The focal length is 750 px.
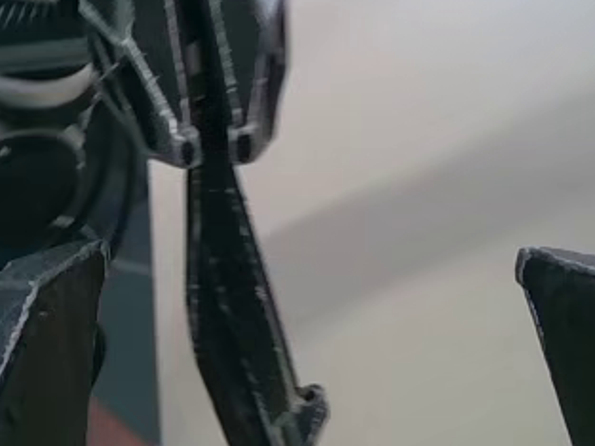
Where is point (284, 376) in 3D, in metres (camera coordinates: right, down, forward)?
(-0.002, 0.025, 0.125)

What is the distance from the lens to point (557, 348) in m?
0.10

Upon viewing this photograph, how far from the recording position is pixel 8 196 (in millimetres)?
318

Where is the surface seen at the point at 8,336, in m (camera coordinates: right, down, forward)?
(-0.028, 0.011, 0.071)

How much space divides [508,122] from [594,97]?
45 mm

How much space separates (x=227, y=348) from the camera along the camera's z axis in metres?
0.11

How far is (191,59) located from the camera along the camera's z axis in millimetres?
119

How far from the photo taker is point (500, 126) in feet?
1.34

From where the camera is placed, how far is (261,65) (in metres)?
0.12

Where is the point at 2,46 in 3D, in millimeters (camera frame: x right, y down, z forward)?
(-67, -40, 164)

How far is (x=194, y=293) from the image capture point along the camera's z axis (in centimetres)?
11.6

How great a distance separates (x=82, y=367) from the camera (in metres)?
0.09

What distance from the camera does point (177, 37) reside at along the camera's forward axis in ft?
0.39

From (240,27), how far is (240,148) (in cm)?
2.2
